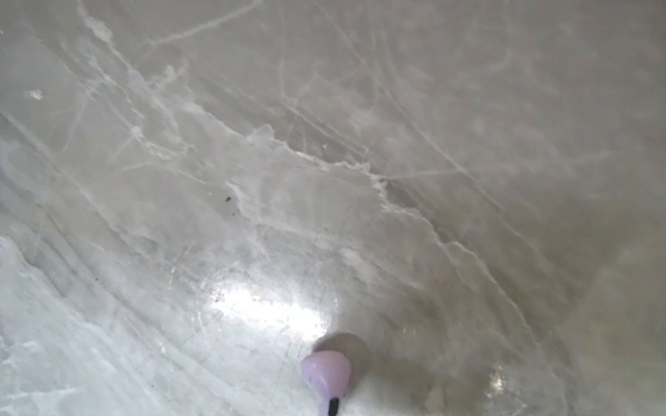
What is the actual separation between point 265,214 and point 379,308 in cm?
4.9

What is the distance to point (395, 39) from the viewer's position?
11.8cm

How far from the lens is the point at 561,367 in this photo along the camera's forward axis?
0.11m

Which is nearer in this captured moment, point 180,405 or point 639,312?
point 639,312

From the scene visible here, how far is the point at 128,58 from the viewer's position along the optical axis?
0.14m

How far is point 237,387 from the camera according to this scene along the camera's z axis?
13.7cm

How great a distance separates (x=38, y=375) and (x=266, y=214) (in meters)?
0.12

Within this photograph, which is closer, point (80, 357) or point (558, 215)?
point (558, 215)

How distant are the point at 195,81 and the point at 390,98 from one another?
6.5cm

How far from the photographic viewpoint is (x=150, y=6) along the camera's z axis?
0.13m

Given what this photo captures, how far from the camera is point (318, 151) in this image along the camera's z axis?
0.411 ft

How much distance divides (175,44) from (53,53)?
0.05m

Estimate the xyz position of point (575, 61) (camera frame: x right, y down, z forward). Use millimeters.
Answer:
(68, -38, 108)

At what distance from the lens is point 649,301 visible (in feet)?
0.35

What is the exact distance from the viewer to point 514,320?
0.377ft

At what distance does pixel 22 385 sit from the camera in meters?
0.16

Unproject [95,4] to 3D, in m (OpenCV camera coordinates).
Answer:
(-0.079, -0.063, 0.138)

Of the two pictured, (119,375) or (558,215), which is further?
(119,375)

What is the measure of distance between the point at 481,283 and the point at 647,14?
0.267ft

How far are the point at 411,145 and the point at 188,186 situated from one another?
0.253 feet

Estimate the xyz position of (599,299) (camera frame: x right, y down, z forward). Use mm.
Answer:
(81, 26, 109)
